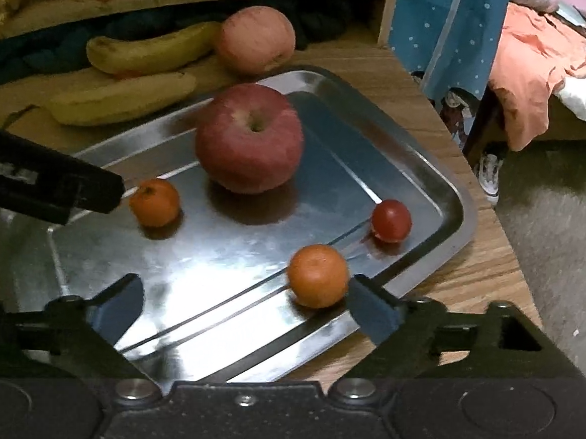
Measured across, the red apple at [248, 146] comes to 6.3 centimeters.
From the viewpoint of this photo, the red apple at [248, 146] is 20.5 centimeters away.
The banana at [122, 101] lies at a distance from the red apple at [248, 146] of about 10.9 centimeters.
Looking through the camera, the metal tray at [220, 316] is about 19.0 centimeters away.
